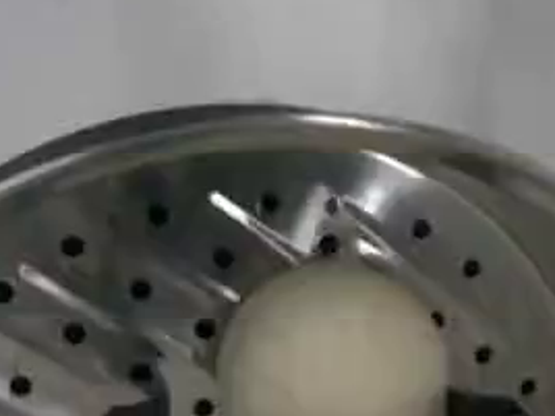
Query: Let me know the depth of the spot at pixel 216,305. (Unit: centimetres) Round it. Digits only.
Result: 22
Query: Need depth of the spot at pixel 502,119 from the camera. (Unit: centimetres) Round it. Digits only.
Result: 40
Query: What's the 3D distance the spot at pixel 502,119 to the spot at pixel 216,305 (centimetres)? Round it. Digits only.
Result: 25
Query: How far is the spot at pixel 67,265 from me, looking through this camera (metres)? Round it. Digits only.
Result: 0.21
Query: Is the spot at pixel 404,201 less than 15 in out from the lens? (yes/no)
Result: Yes
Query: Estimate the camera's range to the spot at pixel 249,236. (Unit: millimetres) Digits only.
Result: 218
